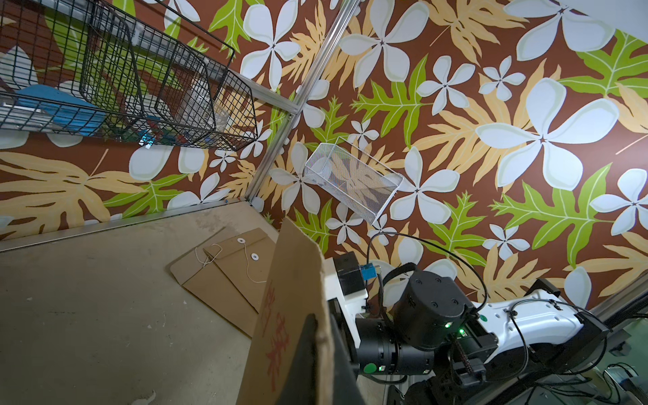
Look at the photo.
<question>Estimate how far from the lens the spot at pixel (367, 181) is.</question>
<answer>Roughly 0.774m from the viewpoint.</answer>
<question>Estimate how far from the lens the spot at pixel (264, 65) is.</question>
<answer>Roughly 0.615m from the viewpoint.</answer>
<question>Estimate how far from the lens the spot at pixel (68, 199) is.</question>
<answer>Roughly 0.439m from the viewpoint.</answer>
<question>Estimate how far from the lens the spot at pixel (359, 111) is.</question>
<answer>Roughly 0.761m from the viewpoint.</answer>
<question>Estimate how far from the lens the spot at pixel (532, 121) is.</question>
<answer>Roughly 0.583m from the viewpoint.</answer>
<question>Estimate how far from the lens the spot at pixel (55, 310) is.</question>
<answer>Roughly 0.349m from the viewpoint.</answer>
